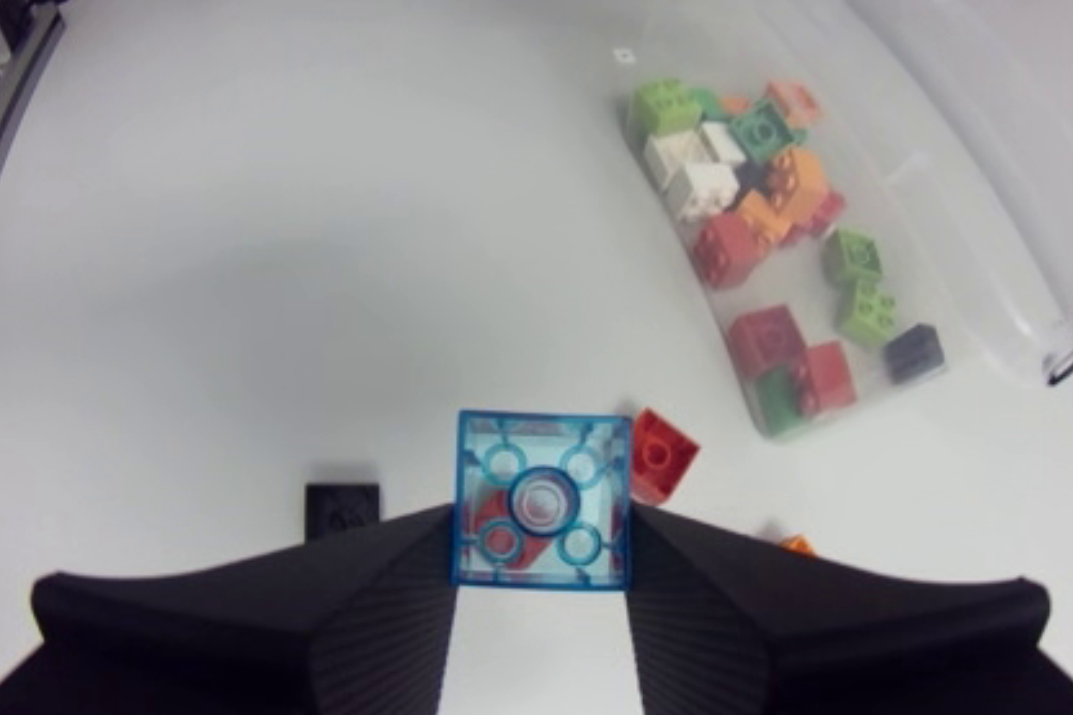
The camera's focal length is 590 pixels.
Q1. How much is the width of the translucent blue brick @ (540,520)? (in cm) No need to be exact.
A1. 3

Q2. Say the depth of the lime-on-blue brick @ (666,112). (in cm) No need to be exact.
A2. 30

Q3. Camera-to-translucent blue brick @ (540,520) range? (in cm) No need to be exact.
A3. 10

